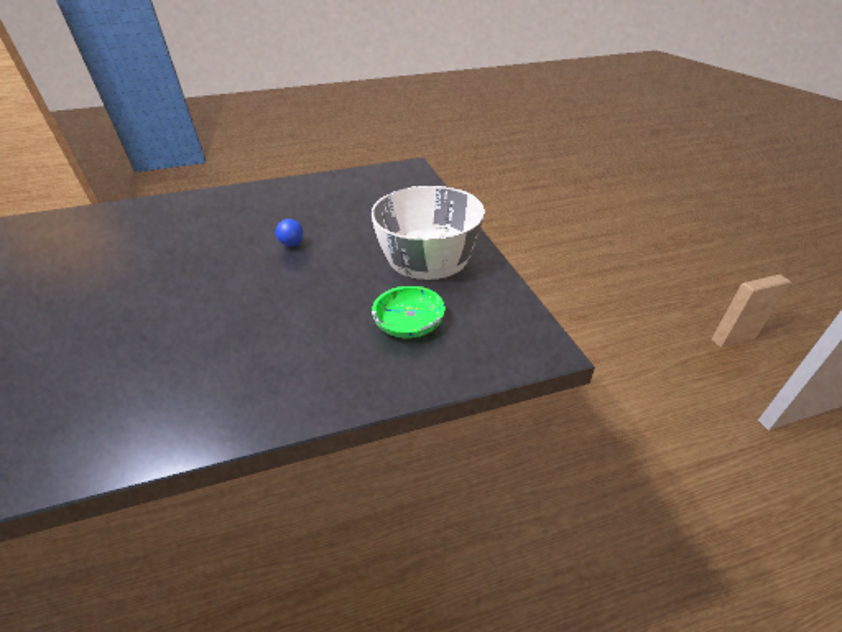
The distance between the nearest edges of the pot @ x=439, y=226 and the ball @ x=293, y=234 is 11.9 centimetres.
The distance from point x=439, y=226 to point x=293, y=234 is 21.5 centimetres.
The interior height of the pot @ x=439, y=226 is 6.3 centimetres.
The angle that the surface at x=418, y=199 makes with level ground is 81 degrees.
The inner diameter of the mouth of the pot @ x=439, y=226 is 14.6 centimetres.
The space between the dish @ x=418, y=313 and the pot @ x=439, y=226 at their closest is 3.3 centimetres.
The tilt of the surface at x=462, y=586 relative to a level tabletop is 0 degrees.
